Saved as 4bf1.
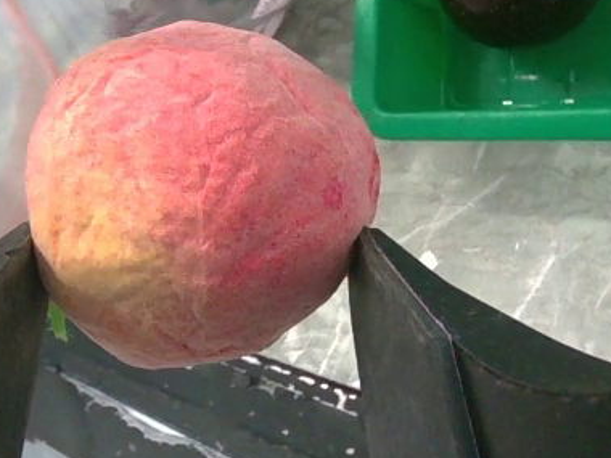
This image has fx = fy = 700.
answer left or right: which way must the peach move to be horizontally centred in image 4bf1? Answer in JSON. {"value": "right"}
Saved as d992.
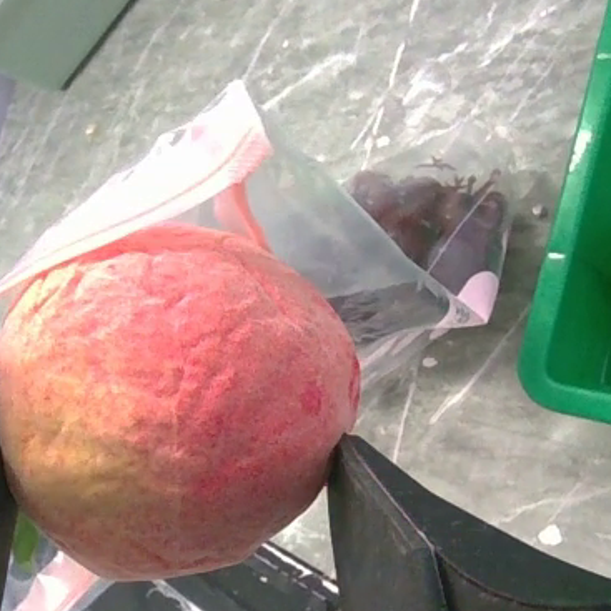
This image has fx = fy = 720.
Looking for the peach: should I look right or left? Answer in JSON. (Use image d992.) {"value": "left"}
